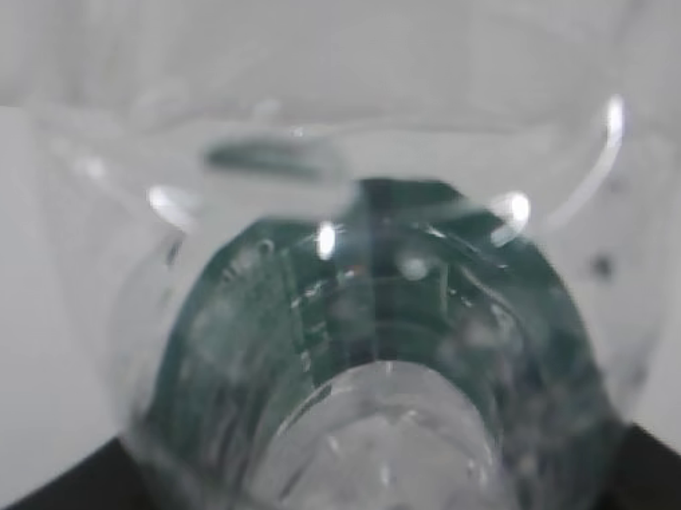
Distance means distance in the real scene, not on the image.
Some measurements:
* **est. distance the point at [24, 391] to the point at [14, 362]:** 15 mm.
* **the point at [24, 391] z distance from camera:** 215 mm.
* **depth margin the point at [381, 102] over the point at [81, 396]:** 155 mm.
* **point-to-point distance the point at [28, 205]–the point at [67, 370]:** 111 mm.
* **the point at [14, 362] z distance from camera:** 225 mm.
* **the point at [87, 499] distance from viewpoint:** 72 mm.
* **measured distance the point at [81, 396] to the point at [381, 102]:** 227 mm.
* **the point at [28, 205] range from camera:** 301 mm.
